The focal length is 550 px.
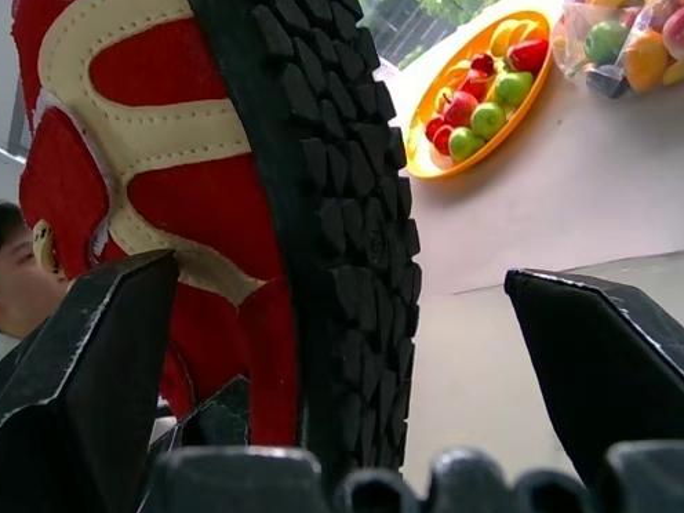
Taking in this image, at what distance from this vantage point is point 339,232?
10.3 cm

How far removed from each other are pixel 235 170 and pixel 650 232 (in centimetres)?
31.0

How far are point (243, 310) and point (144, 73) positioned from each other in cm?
5.0

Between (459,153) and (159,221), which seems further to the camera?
(459,153)

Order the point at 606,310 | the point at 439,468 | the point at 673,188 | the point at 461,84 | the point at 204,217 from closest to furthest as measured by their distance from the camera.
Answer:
the point at 439,468
the point at 606,310
the point at 204,217
the point at 673,188
the point at 461,84

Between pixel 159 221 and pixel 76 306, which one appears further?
pixel 159 221

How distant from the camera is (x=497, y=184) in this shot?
485mm

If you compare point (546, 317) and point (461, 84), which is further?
point (461, 84)

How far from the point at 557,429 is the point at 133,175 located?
91 mm

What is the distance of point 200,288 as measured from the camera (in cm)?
11.4

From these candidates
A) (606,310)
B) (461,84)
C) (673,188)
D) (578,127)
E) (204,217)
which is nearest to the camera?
(606,310)

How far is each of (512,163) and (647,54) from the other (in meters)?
0.138

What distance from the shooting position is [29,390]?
56mm

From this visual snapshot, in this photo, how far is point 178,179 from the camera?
0.345ft

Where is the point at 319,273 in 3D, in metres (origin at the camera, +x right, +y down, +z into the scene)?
(-0.004, 0.003, 0.099)

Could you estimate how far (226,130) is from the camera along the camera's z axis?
0.327 ft

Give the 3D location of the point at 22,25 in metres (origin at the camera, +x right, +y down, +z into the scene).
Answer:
(-0.066, -0.048, 0.108)

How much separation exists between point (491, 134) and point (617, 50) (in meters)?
0.138

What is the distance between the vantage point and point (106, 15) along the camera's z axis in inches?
3.91

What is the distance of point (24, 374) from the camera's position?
5.9 cm

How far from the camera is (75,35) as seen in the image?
0.336ft

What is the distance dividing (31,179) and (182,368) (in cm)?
5.9

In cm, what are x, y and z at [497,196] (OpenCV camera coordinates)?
(13.2, -5.2, 47.6)
